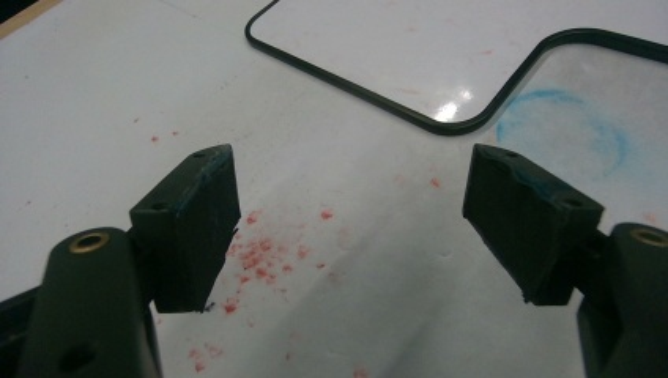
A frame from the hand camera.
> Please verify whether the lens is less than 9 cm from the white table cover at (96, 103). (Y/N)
N
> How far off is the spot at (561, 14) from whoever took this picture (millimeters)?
165 mm
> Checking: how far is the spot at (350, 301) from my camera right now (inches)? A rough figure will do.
5 in
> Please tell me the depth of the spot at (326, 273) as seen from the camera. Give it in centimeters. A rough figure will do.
13 cm
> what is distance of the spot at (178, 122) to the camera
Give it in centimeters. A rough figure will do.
19 cm
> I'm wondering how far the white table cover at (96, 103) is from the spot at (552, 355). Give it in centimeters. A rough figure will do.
27 cm
